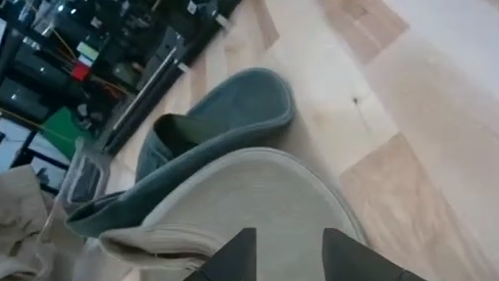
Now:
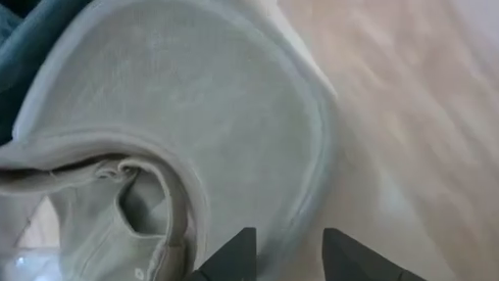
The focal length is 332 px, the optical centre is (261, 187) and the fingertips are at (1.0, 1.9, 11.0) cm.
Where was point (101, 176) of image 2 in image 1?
[187, 268]
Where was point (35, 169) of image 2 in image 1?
[143, 249]
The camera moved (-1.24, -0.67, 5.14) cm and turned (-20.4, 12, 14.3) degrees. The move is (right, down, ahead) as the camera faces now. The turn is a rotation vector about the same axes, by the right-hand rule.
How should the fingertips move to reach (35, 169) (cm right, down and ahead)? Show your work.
Same point in image 1: (143, 249)
Lens distortion: small
Corrected for the turn = (143, 249) rotated by (20.4, -12, -14.3) degrees = (67, 169)
Parallax in x = 67 - 35 = 32 px
Pixels from centre = 67 - 261 = -194 px
Depth = (focal length · move right - pixels from centre · move ahead) / parallax = (332 · (-1.24) - (-194) · 5.14) / 32 = (-411.68 - (-997.16)) / 32 = 585.48 / 32 = 18.3 cm
Right of the camera = (x - centre x) · depth / focal length = (35 - 261) · 18.3 / 332 = -12.5 cm
Down from the camera = (y - centre y) · depth / focal length = (169 - 187) · 18.3 / 332 = -1.0 cm
From the fingertips = (right, down, depth) - fingertips = (-12.5, -1.0, 18.3) - (1.0, 1.9, 11.0) = (-13.5, -2.9, 7.3) cm
Between the fingers? no
